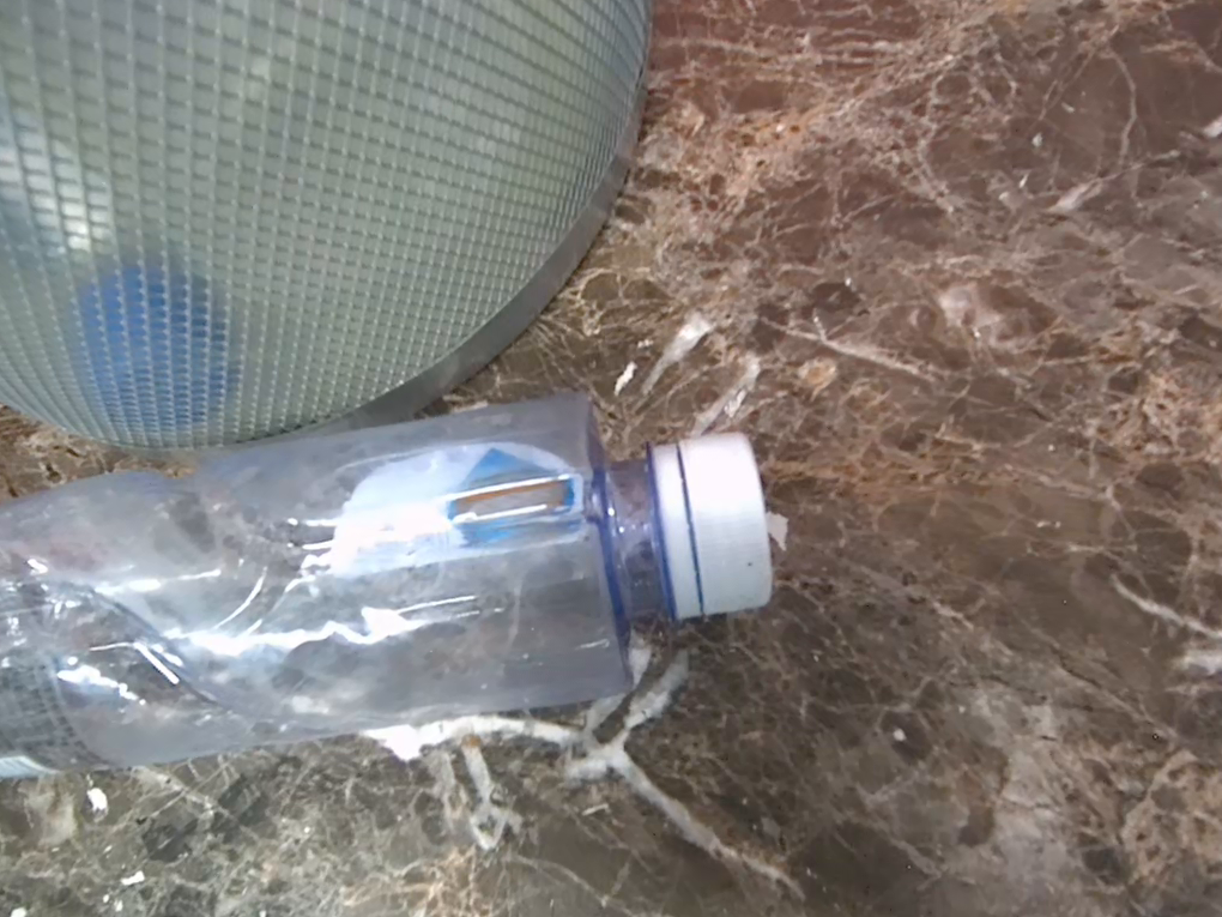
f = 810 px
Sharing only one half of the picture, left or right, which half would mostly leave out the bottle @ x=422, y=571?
right
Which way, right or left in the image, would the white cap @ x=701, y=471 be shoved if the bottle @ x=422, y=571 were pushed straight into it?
right
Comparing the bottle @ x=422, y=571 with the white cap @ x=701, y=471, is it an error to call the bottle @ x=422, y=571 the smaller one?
yes
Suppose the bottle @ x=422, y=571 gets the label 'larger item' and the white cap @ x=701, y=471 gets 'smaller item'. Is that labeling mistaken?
no
